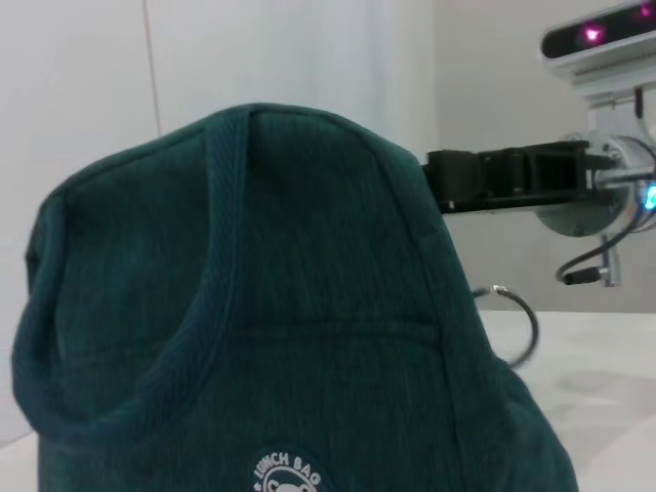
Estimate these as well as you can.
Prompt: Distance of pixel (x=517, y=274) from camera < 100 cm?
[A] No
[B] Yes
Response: [A]

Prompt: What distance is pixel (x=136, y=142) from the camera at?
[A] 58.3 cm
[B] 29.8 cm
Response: [A]

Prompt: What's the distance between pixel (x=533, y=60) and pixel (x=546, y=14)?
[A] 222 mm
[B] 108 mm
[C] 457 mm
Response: [B]

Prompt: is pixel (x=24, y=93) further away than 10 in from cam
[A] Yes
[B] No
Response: [A]

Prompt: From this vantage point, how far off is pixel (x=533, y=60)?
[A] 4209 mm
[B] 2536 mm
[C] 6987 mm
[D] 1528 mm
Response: [D]

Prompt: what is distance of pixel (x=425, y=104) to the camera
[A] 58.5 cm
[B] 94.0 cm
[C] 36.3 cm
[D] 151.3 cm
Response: [D]

